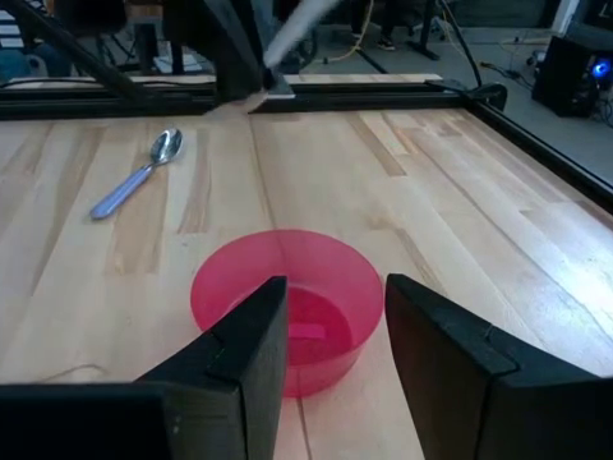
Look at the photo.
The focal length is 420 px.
From where the picture was taken, the point at (x=242, y=67) is about 0.239 metres away.
From the lens, the point at (x=434, y=403) is about 0.078 metres away.
From the lens, the point at (x=356, y=263) is about 0.285 metres away.
The depth of the point at (x=206, y=433) is 0.044 metres.
The real-world distance between the point at (x=434, y=403) and the point at (x=356, y=263) is approximately 0.208 metres.
Relative to the camera, the point at (x=296, y=77) sits at a depth of 0.734 metres.
From the camera, the point at (x=496, y=50) is more distant than the point at (x=521, y=293) by 4.243 metres.
